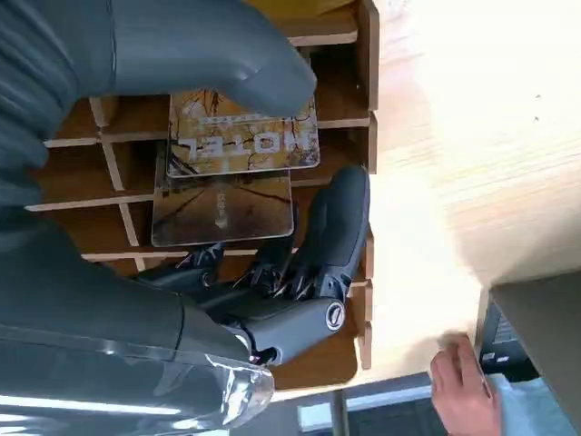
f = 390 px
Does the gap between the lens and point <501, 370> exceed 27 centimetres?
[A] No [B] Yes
[B] Yes
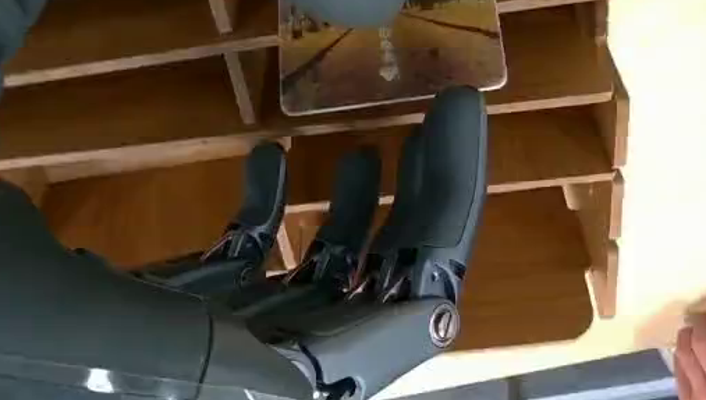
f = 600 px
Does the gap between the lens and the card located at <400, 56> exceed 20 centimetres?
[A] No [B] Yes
[A] No
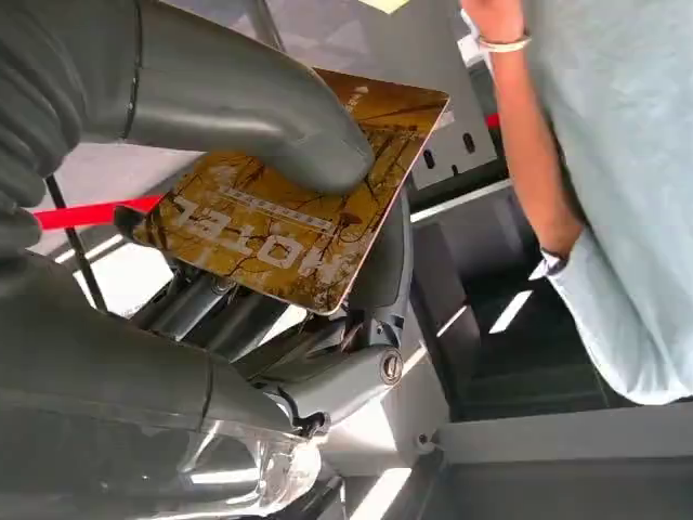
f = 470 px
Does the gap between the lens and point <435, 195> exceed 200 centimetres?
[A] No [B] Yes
[A] No
